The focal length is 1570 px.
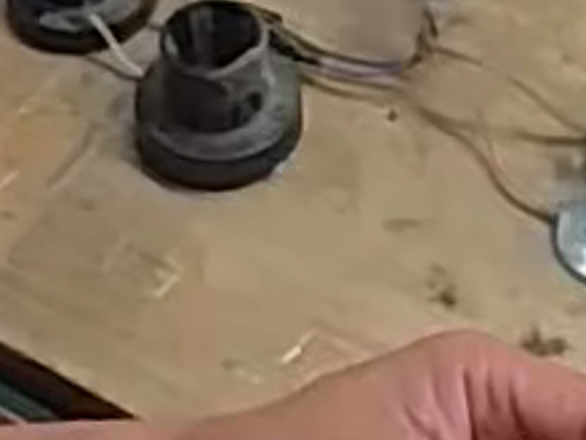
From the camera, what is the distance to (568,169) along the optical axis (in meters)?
0.557

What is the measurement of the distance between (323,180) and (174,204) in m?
0.053

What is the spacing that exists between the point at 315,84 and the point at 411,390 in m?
0.213

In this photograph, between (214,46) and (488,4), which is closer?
(214,46)

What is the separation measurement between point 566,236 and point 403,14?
0.115 m

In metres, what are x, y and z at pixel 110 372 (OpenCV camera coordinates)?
(-0.060, 0.050, 0.514)

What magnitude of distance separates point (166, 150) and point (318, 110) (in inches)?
2.37

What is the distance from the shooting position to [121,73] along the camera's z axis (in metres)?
0.590

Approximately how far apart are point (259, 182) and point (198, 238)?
0.030 meters

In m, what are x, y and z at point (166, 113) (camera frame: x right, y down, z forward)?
(-0.045, -0.038, 0.554)

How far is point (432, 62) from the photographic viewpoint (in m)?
0.571

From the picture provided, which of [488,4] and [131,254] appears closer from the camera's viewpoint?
[131,254]

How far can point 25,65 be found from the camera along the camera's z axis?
597 mm

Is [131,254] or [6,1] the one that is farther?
[6,1]

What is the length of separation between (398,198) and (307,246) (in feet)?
0.118

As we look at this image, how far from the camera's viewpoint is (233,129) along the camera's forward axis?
0.545m

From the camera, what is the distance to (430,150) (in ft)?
1.839

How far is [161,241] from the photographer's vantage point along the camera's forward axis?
544mm

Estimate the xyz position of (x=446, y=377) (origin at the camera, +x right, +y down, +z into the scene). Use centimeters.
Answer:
(3.7, 3.8, 39.0)

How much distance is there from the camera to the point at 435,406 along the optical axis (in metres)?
0.387

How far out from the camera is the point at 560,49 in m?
0.588
